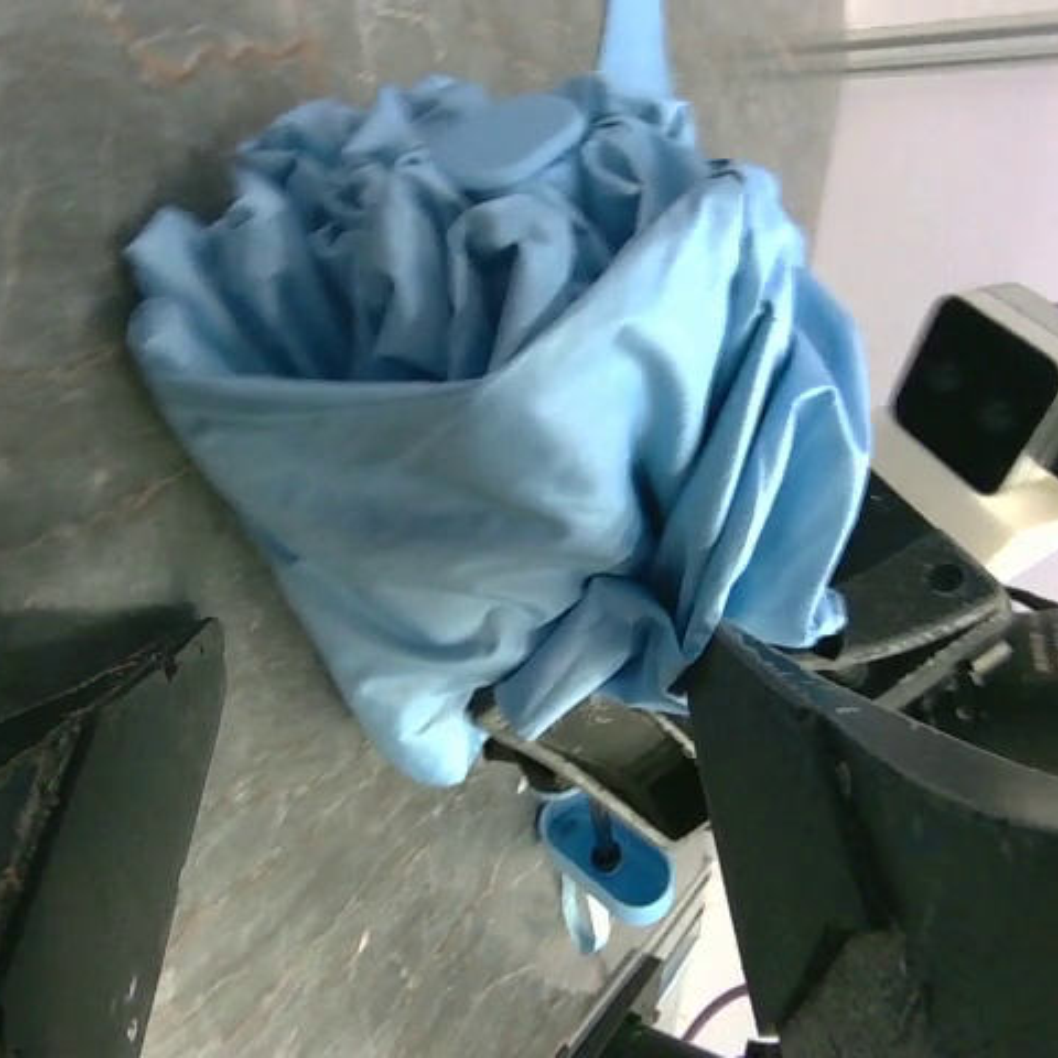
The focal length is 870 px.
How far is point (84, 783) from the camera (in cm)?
9.6
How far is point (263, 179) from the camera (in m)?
0.12
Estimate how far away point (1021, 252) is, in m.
0.70
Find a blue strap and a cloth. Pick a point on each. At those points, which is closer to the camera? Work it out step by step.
Blue strap: pixel (646, 31), depth ≈ 29.1 cm
Cloth: pixel (532, 430), depth ≈ 10.6 cm
Compare the depths: 10.6 < 29.1
Answer: cloth
